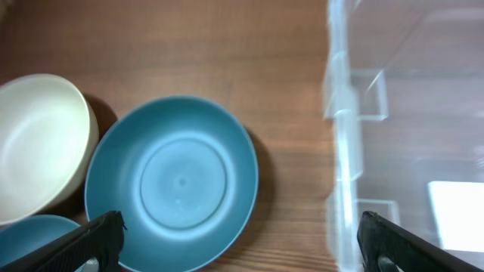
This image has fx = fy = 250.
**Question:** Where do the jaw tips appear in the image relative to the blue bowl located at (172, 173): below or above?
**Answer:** below

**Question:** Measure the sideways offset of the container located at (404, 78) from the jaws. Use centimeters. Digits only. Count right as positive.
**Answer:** 20.8

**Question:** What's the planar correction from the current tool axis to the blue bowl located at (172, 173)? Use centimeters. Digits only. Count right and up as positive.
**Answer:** (-9.2, -11.1)

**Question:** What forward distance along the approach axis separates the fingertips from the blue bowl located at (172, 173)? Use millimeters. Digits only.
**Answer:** 193

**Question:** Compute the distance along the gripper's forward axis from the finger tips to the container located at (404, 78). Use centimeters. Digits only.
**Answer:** 24.5

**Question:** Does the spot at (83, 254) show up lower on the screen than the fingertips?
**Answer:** yes

